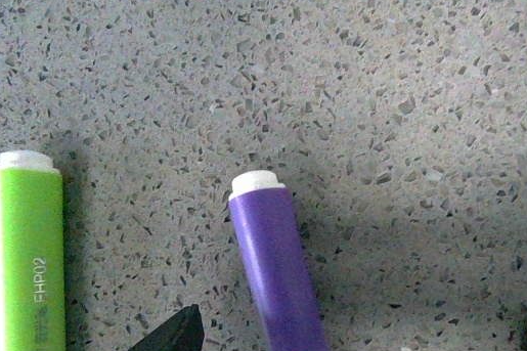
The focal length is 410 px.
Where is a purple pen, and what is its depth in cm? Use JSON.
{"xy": [259, 201], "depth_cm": 9.6}
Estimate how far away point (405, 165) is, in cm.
10.4
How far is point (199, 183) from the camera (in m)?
0.11
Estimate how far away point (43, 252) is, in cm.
10.8
